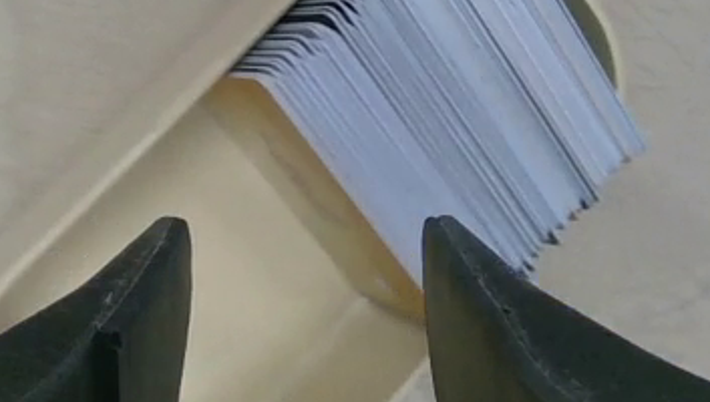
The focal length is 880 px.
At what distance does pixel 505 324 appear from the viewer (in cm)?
9.7

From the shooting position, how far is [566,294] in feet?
1.026

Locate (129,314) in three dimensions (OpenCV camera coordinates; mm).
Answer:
(-26, 13, 100)

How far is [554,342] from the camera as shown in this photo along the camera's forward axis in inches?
3.61

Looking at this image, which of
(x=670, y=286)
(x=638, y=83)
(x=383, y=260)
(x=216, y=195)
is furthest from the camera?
(x=670, y=286)

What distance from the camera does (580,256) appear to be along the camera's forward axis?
311mm

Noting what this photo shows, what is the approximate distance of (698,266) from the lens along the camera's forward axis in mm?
336

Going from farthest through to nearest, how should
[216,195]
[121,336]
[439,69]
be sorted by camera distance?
[216,195]
[439,69]
[121,336]

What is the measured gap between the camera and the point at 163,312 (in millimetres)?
122

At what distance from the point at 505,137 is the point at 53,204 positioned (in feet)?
0.391

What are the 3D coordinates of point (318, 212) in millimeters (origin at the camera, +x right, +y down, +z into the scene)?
(-11, 3, 252)

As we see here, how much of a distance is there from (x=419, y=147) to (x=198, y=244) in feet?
0.263

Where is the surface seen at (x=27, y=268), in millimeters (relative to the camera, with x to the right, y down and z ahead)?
(-89, 18, 233)

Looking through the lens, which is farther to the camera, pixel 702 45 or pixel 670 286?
pixel 670 286

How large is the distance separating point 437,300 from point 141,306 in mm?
46

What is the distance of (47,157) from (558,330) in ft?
0.560

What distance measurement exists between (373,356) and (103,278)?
0.150m

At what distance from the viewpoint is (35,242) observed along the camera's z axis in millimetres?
229

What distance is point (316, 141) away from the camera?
19.5 centimetres

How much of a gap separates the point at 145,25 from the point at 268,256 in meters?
0.077

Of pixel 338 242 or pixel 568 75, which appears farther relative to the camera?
pixel 338 242

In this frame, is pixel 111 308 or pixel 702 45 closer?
pixel 111 308

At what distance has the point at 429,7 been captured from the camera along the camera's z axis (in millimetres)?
198
